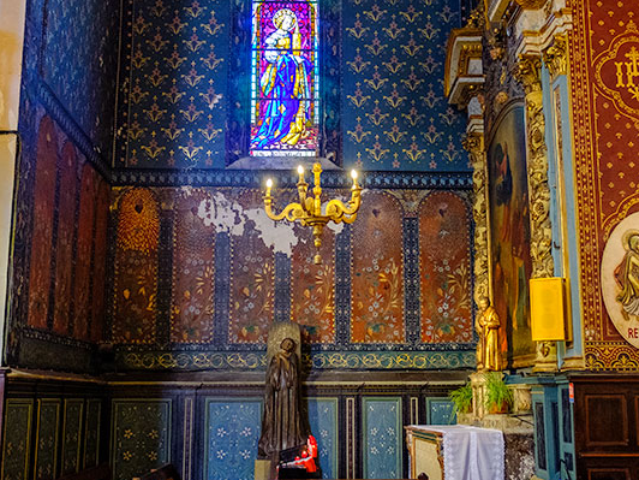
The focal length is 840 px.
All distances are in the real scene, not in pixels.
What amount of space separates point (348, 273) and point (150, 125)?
13.3ft

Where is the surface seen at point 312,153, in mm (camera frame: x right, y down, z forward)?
(-109, -1443, 13914)

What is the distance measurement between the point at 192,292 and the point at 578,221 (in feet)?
21.8

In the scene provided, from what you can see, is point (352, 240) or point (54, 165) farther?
point (352, 240)

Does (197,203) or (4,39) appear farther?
(197,203)

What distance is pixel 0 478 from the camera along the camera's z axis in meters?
8.40

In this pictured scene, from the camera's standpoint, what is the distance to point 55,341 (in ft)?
34.8

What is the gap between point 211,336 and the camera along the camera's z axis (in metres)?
13.2

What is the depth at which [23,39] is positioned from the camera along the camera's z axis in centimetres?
922

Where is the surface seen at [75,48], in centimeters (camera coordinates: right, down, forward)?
(-330, -258, 1129)

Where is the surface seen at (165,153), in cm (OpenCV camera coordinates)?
(-251, -141, 1365)

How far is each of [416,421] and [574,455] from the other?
15.9ft

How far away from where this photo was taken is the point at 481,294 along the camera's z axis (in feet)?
42.6

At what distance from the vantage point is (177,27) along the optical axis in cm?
1404

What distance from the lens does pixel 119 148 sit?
13581 millimetres

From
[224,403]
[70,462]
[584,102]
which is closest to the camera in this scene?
[584,102]

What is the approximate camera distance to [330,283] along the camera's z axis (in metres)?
13.5

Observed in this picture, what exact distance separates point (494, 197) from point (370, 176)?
2.28 m

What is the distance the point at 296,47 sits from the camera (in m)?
14.3

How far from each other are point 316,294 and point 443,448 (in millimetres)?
4810

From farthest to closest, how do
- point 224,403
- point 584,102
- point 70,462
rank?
1. point 224,403
2. point 70,462
3. point 584,102

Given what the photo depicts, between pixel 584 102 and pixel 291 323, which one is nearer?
pixel 584 102

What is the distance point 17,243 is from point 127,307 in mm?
4341
